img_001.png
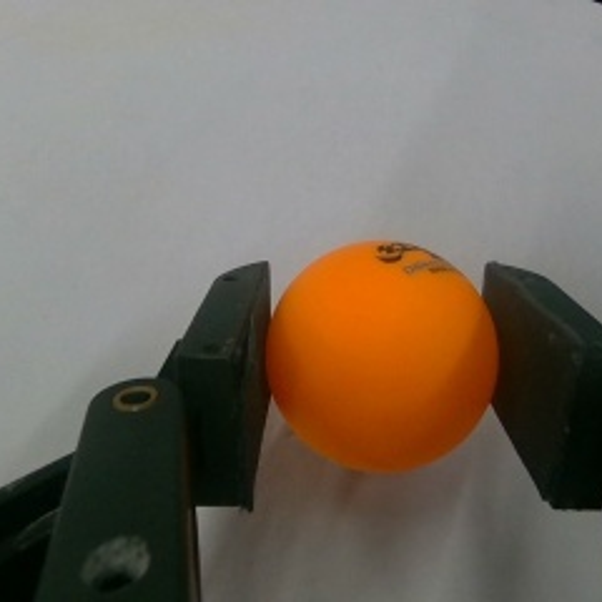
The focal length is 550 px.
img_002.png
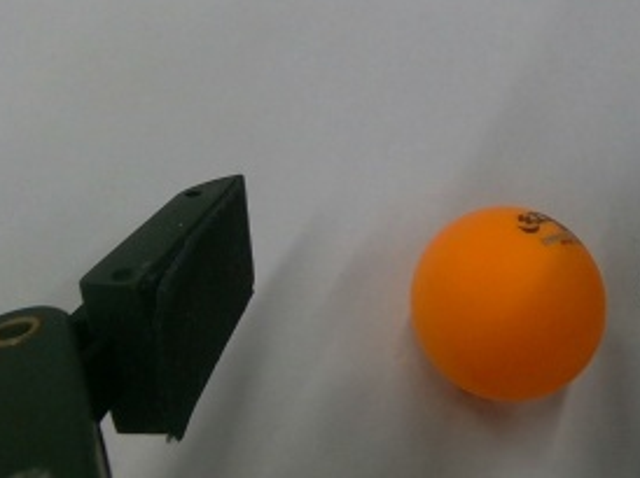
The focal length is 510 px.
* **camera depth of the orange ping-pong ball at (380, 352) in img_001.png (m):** 0.08
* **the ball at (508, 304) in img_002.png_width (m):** 0.04
